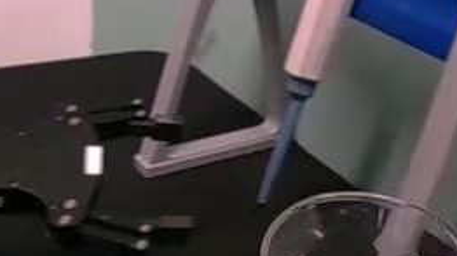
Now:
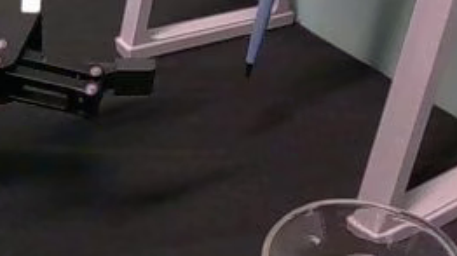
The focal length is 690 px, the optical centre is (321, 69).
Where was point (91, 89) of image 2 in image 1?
[142, 245]
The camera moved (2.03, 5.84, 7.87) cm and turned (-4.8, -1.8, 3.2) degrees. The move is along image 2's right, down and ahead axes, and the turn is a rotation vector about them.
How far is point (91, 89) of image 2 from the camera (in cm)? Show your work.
In image 1: (142, 245)
Lens distortion: small
Without the rotation = (142, 245) rotated by (4.8, 1.8, -3.2) degrees = (176, 192)
Disparity in y = 192 - 89 = 103 px
Pixels from centre = 192 - 69 = 123 px
Depth = (focal length * move down - pixels from centre * move ahead) / disparity = (690 * 5.84 - 123 * 7.87) / 103 = (4029.6 - 968.01) / 103 = 3061.59 / 103 = 29.7 cm
